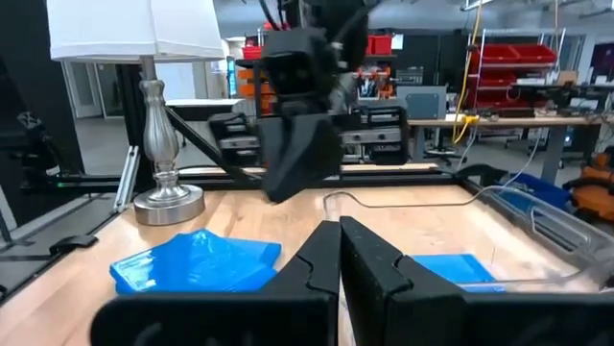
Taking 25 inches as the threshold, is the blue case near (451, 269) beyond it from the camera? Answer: no
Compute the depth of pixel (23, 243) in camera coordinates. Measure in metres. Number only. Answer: 2.195
